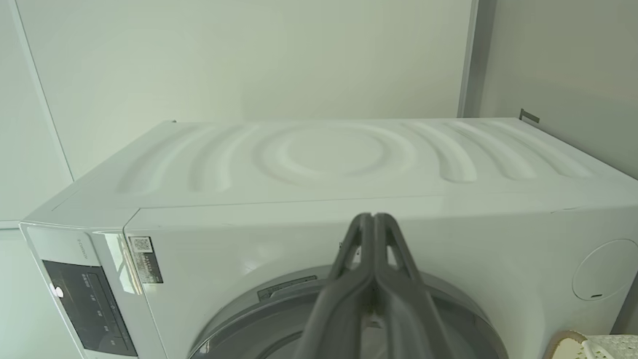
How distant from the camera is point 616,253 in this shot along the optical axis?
44.2cm

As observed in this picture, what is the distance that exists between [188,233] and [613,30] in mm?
770

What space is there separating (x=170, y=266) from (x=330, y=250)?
0.671 ft

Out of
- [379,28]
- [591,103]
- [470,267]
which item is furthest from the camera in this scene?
[379,28]

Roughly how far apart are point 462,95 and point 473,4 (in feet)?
0.80

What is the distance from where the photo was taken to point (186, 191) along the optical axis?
53.7cm

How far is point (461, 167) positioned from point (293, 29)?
657 millimetres

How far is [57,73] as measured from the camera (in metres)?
1.04

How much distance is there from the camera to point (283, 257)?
456mm

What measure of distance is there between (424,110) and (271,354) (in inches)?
32.40

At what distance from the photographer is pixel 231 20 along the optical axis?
1.00 meters

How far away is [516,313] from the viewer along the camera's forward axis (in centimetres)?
47.4

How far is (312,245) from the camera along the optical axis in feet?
1.47

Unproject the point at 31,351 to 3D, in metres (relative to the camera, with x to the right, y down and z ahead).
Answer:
(-1.013, 0.604, 1.267)

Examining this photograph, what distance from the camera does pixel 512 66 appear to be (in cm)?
95.4

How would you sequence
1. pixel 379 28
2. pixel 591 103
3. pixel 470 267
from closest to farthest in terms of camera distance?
1. pixel 470 267
2. pixel 591 103
3. pixel 379 28

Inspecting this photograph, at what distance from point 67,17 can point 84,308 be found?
0.83 meters

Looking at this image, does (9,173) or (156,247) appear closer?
(156,247)

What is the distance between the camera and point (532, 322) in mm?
479

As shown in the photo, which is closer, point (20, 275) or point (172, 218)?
point (172, 218)

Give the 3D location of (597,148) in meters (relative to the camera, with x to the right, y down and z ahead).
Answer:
(0.520, -0.063, 0.607)

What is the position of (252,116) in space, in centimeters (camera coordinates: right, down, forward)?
(-18.6, -17.7, 107.4)

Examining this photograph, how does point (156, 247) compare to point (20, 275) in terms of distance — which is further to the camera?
point (20, 275)
